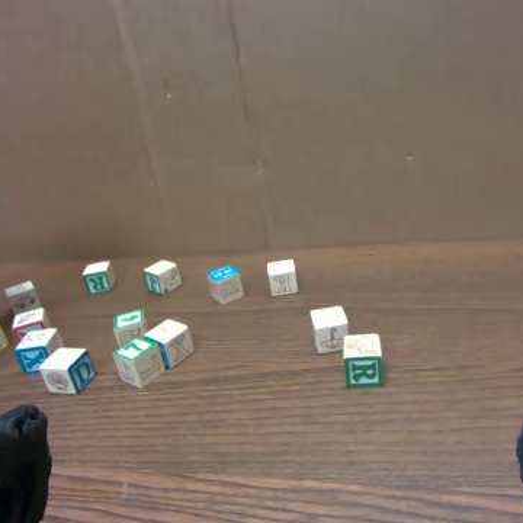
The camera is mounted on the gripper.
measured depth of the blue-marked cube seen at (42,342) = 453 mm
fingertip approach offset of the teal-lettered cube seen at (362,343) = 247 mm
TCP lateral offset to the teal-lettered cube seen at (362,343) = right: 53 mm
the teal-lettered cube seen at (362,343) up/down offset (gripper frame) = down: 149 mm
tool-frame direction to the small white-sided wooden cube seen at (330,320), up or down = down
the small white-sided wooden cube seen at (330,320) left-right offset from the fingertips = right: 30 mm
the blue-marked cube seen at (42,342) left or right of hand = left
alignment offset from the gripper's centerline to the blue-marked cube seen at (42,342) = left: 246 mm, down: 190 mm
